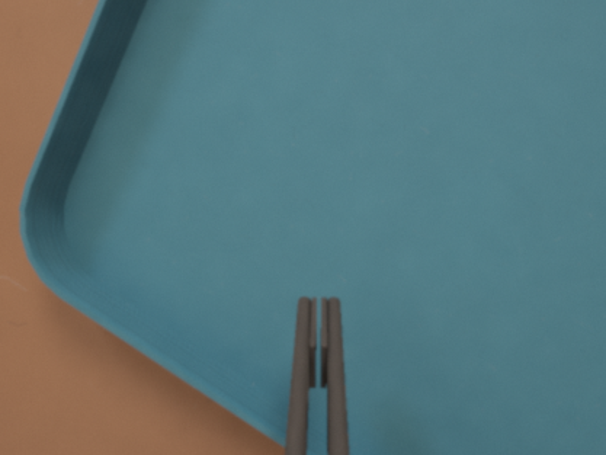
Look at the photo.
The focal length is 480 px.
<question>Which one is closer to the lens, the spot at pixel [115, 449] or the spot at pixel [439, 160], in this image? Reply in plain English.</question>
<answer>The spot at pixel [439, 160], I think.</answer>
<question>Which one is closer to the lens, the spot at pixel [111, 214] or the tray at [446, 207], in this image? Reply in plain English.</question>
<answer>The tray at [446, 207], I think.</answer>
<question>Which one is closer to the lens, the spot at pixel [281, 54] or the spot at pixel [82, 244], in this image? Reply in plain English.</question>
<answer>The spot at pixel [281, 54], I think.</answer>
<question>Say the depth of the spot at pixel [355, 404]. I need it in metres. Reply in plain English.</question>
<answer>Depth: 0.151 m.</answer>
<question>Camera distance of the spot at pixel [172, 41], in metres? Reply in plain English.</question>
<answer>Maybe 0.156 m.</answer>
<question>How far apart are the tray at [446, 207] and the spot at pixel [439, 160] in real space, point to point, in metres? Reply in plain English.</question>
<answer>0.014 m</answer>
